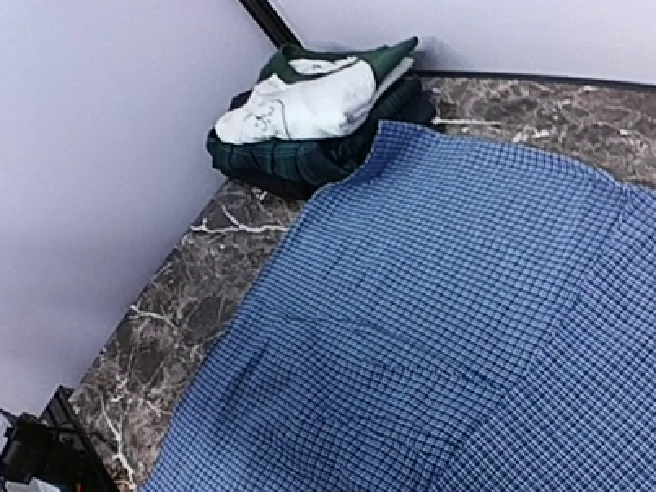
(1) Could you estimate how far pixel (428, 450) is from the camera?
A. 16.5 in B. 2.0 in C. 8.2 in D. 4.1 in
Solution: A. 16.5 in
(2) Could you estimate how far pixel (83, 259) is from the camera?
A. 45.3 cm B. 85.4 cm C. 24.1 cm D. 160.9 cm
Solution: B. 85.4 cm
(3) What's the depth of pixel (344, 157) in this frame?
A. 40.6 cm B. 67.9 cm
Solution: B. 67.9 cm
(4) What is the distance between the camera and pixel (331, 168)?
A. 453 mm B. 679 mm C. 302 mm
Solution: B. 679 mm
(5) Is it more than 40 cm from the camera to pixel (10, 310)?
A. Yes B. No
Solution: A. Yes
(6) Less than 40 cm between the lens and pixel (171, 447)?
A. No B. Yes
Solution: A. No
